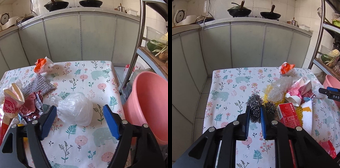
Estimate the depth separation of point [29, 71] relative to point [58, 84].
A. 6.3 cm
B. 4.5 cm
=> B
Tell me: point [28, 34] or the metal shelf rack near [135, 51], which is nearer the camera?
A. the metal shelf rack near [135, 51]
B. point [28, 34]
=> A
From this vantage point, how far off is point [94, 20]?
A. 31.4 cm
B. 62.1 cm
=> B
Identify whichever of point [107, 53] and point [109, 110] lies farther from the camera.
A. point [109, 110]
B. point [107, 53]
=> B
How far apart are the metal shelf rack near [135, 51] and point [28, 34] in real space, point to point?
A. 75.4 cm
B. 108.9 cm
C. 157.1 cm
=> B
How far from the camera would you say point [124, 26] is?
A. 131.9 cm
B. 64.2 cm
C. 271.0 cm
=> B
